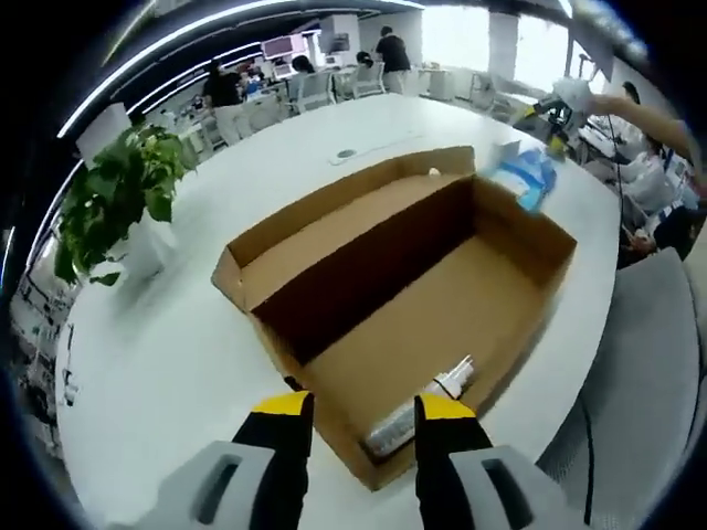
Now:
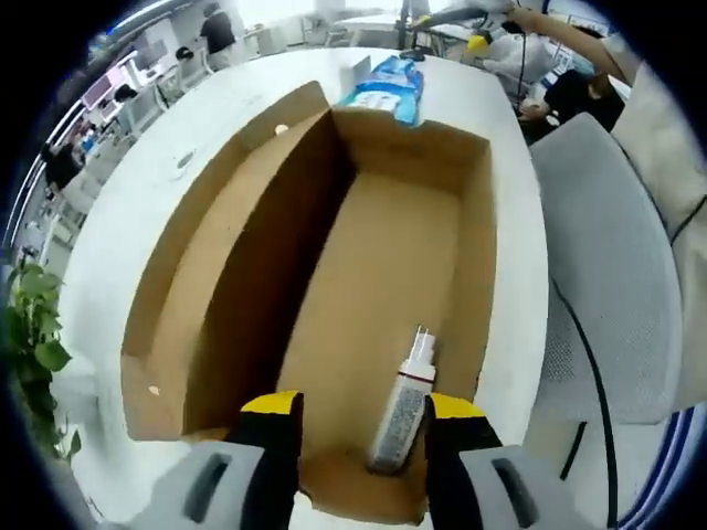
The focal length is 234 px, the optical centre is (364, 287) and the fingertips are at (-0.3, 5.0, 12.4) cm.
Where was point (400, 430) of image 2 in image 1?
[406, 423]
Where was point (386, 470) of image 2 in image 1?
[374, 451]
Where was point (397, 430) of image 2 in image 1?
[403, 422]
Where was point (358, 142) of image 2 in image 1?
[483, 210]
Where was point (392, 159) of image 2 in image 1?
[503, 234]
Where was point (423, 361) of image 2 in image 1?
[457, 382]
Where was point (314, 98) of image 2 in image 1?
[465, 160]
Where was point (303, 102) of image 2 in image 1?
[456, 159]
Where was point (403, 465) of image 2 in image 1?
[390, 454]
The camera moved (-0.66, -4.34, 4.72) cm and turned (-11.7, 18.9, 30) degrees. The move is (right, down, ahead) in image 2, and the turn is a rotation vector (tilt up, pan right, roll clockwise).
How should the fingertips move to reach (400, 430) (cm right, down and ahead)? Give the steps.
Same point in image 1: (406, 423)
Lens distortion: too large to triangulate
Depth ≈ 14.3 cm
Right of the camera ≈ 2.5 cm
Down from the camera ≈ 10.2 cm
From the fingertips = (right, down, depth) - fingertips = (2.5, 10.2, 14.3) - (-0.3, 5.0, 12.4) = (2.8, 5.2, 1.9) cm
Between the fingers? no
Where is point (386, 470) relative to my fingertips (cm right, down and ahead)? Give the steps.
Same point in image 1: (374, 451)
Lens distortion: too large to triangulate
Depth ≈ 13.2 cm
Right of the camera ≈ 1.6 cm
Down from the camera ≈ 13.5 cm
From the fingertips = (right, down, depth) - fingertips = (1.6, 13.5, 13.2) - (-0.3, 5.0, 12.4) = (1.9, 8.5, 0.8) cm
Between the fingers? no
